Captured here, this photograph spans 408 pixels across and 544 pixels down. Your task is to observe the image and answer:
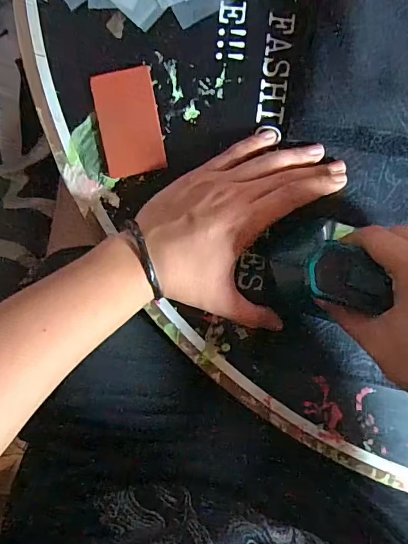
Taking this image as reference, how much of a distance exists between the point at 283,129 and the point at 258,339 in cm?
18.0

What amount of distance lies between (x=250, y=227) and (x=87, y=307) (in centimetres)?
13.2

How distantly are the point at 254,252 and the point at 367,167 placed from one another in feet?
0.374

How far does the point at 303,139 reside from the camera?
0.357 metres

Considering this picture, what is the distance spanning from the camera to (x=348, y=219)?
1.189 ft

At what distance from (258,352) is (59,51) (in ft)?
1.030

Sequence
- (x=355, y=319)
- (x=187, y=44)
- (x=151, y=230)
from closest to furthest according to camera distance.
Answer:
(x=355, y=319) < (x=151, y=230) < (x=187, y=44)

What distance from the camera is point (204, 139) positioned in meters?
0.367

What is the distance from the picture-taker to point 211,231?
0.323 m

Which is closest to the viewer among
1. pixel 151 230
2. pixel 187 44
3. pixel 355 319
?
pixel 355 319

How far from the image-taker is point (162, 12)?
36.1 cm

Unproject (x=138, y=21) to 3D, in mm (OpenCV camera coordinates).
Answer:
(-55, -210, 362)

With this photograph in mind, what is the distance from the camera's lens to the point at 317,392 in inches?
14.70

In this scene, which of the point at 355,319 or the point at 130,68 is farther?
the point at 130,68

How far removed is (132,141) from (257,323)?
0.187 meters

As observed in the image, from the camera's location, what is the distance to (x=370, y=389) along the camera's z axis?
1.205ft

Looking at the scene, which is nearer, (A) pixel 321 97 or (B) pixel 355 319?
(B) pixel 355 319

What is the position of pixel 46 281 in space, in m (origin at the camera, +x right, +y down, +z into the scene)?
(-0.110, 0.007, 0.301)

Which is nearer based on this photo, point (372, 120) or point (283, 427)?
point (372, 120)

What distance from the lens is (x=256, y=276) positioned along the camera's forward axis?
371 mm

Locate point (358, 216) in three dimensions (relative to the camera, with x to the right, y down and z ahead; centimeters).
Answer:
(12.9, -4.7, 36.0)

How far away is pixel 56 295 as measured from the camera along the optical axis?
295 mm

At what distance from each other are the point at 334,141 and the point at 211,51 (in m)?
0.128
